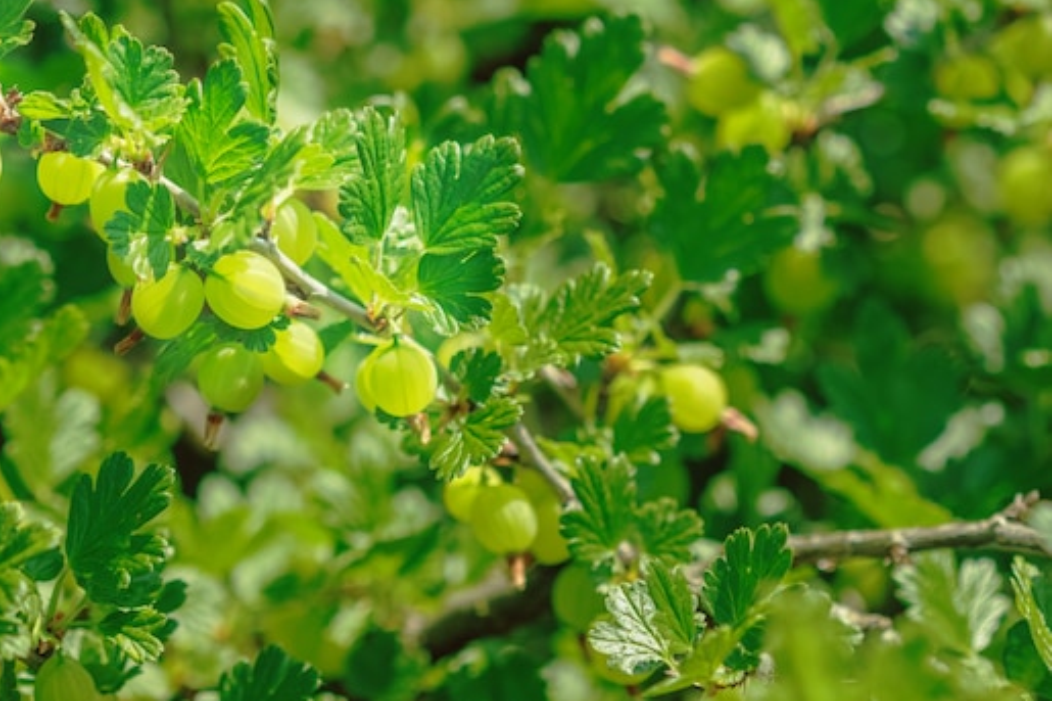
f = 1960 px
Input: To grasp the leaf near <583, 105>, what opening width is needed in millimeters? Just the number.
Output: 41
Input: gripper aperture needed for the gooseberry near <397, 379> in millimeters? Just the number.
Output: 15
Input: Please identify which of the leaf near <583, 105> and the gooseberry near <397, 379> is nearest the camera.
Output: gooseberry
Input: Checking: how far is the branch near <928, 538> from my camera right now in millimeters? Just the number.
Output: 391
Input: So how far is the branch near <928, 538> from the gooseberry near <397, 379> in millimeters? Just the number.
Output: 118
